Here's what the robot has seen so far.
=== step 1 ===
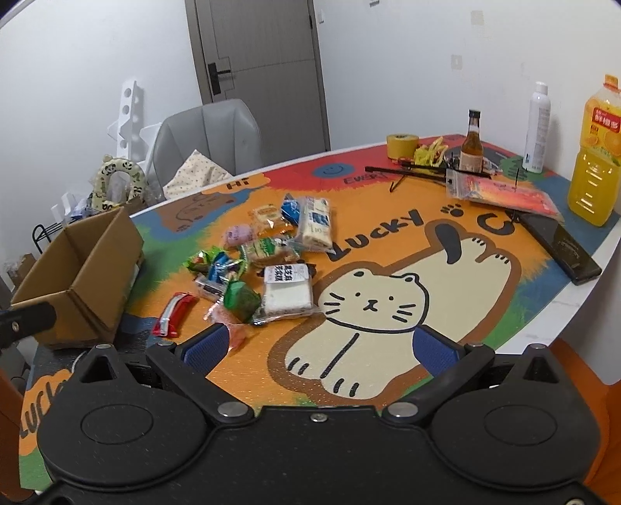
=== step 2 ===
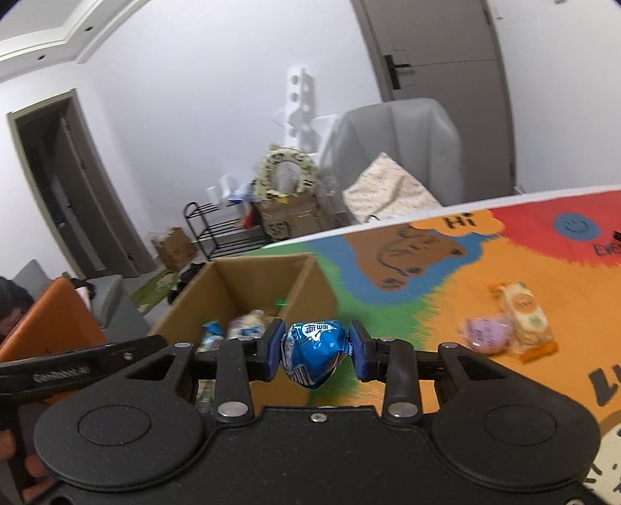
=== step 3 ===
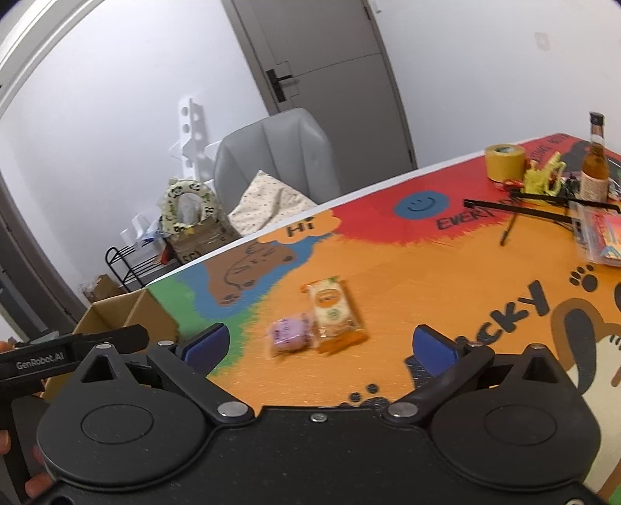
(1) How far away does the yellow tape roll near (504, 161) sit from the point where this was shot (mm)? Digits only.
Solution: 403
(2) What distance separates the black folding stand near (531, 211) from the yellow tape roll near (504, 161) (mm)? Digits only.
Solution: 125
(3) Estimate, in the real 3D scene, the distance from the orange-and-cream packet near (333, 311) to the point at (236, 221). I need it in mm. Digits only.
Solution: 821
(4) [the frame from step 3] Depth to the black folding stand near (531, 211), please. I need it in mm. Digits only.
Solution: 329
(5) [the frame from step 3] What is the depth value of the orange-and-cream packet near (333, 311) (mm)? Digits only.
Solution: 306
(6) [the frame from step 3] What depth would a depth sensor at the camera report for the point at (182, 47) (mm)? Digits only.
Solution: 1370
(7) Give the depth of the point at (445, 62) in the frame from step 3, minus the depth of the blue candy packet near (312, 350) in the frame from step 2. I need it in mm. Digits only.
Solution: 882
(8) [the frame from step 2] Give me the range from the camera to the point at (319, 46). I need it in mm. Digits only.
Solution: 1487
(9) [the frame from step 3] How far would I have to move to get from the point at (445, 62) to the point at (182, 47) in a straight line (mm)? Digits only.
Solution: 1586
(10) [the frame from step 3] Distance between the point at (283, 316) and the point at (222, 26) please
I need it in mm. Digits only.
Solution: 1918
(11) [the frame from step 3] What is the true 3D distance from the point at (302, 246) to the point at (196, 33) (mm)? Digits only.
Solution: 1828
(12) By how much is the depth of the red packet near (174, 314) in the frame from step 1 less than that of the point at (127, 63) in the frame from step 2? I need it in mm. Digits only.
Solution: 1303
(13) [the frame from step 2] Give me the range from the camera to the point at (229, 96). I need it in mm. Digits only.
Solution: 1751
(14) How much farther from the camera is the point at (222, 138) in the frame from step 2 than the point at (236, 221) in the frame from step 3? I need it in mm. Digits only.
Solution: 899
